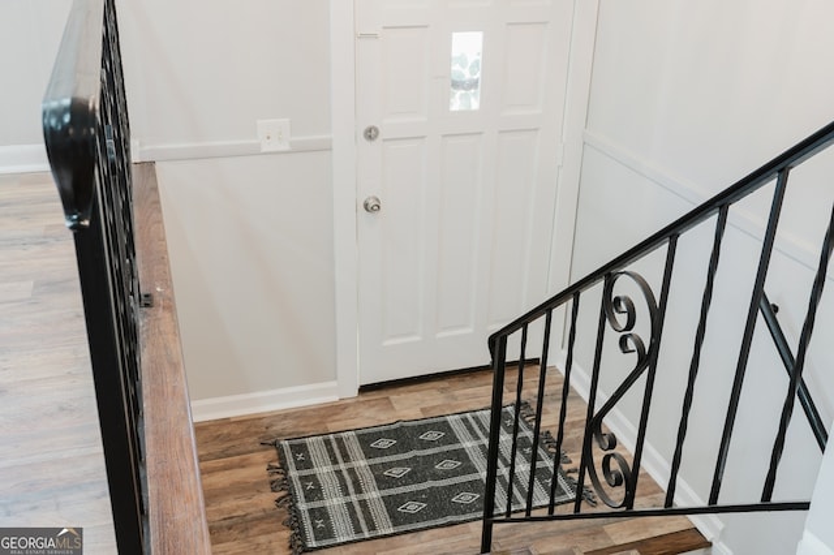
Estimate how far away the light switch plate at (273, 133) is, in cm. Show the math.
Edge pixels: (273, 118), (273, 152)
True span ≈ 13.9 cm
Apparent span = 152 − 118 = 34 px
Focal length ≈ 820 px
Depth = focal length × true span ÷ apparent span = 820 × 13.9 ÷ 34 = 335.2 cm
